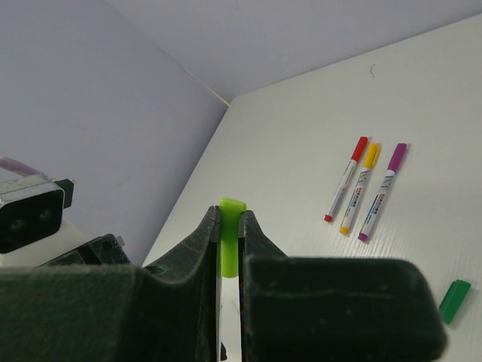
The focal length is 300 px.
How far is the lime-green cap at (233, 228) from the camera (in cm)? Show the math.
True span ≈ 4.1 cm
Endpoints: (233, 199), (233, 277)
Span in pixels = 277 - 199 = 78 px
Distance from the camera = focal length × true span / span in pixels = 300 × 4.1 / 78 = 15.8 cm
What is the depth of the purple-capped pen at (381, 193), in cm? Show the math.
True span ≈ 14.0 cm
Endpoints: (362, 240), (403, 143)
Span in pixels = √((403 - 362)² + (240 - 143)²) = 105 px
Distance from the camera = focal length × true span / span in pixels = 300 × 14.0 / 105 = 40.0 cm
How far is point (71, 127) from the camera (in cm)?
71.1
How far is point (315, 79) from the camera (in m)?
0.642
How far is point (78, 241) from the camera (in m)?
0.223
